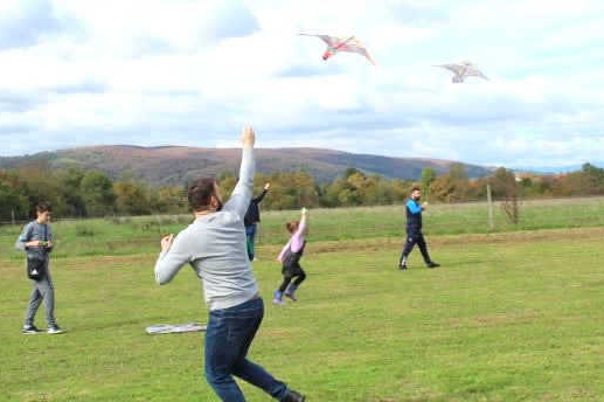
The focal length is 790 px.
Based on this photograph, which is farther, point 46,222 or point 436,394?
point 46,222

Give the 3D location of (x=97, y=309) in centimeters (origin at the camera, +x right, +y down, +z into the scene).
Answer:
(-392, 208, 1549)

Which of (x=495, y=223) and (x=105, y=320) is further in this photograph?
(x=495, y=223)

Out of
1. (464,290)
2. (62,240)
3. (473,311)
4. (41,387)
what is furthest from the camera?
(62,240)

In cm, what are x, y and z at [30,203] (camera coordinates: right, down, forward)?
(-2719, 29, 8143)

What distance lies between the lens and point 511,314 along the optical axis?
11734 millimetres

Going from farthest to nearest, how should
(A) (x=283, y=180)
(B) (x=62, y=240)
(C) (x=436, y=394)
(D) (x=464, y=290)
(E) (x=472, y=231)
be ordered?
(A) (x=283, y=180), (B) (x=62, y=240), (E) (x=472, y=231), (D) (x=464, y=290), (C) (x=436, y=394)

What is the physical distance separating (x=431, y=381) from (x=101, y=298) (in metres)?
11.1

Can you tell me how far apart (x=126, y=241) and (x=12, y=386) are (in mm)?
25928

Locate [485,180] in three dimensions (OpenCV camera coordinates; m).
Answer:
(16.00, -1.78, 68.44)

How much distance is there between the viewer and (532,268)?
61.8ft

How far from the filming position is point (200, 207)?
614 centimetres

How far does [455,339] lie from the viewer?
393 inches

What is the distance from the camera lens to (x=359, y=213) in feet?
154

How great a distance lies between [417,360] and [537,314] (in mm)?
3557

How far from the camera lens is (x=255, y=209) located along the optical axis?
829 inches

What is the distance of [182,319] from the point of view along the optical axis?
1342cm

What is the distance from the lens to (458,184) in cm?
6629

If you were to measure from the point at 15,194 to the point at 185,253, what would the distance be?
244 ft

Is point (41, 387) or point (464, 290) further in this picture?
point (464, 290)

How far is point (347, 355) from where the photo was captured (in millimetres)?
9394

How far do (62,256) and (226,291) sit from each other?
25373 millimetres

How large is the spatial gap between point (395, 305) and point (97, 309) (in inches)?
230
